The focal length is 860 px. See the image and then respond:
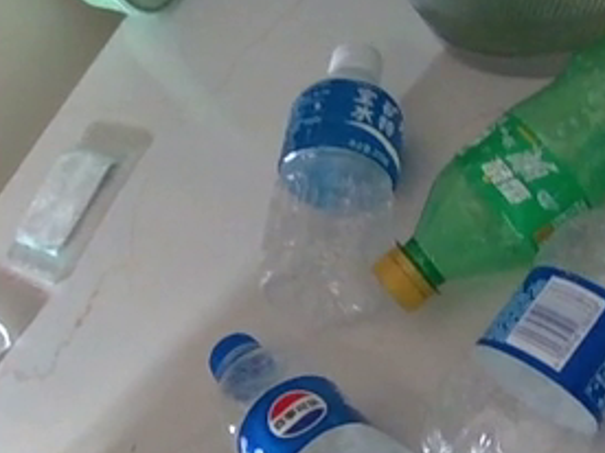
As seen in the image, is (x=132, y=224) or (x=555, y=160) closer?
(x=555, y=160)

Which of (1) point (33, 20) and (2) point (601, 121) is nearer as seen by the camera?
(2) point (601, 121)

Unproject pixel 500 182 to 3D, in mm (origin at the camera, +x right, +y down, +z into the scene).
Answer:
(85, -18, 382)

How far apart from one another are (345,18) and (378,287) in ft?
0.751

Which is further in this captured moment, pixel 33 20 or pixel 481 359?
pixel 33 20

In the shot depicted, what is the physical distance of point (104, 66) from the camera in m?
0.741

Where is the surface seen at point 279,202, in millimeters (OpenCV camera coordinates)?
(-13, -12, 457)

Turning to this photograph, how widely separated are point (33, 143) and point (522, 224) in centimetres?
54.8

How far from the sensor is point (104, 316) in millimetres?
563

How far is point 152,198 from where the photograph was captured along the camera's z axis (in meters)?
0.604

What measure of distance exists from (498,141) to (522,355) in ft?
0.341

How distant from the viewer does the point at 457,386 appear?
0.352 metres

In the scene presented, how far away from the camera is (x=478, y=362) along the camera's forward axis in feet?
1.132

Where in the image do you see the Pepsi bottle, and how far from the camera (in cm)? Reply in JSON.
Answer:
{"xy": [325, 449], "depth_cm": 34.9}

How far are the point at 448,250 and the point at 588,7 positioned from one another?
0.136 m

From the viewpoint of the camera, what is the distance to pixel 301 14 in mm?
628

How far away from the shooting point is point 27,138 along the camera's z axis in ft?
2.606

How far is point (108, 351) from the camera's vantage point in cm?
54.1
